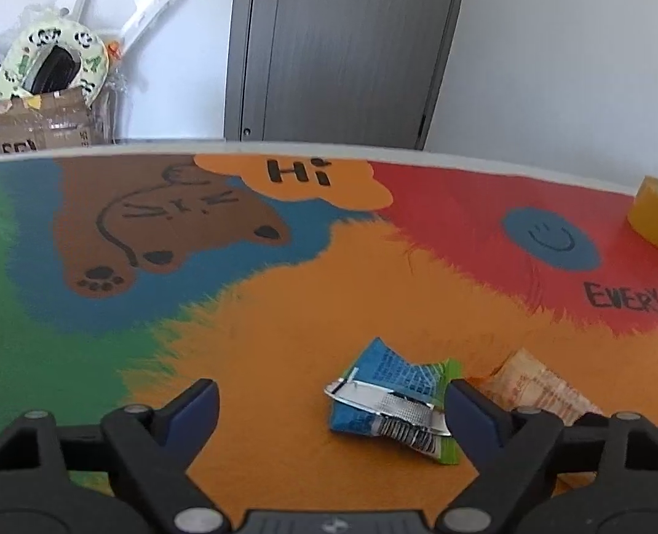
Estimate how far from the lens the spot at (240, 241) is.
28.7 centimeters

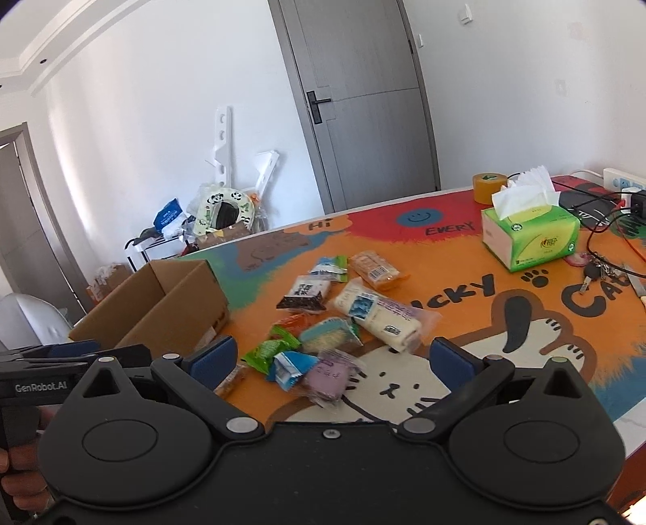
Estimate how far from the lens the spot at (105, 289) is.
209.6 centimeters

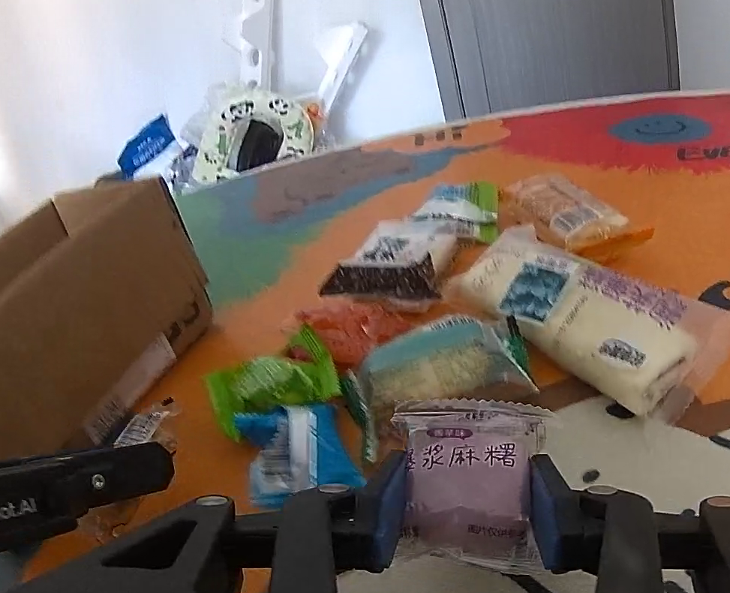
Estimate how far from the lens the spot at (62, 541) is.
22.2 centimeters

